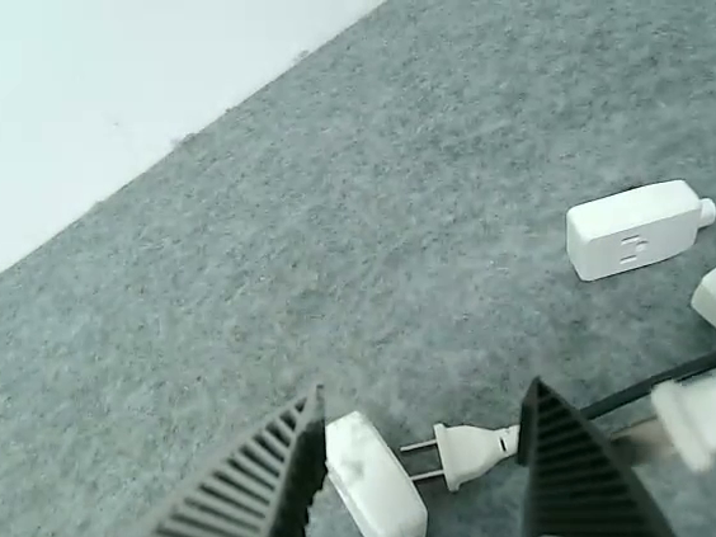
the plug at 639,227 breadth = 1.3 inches.
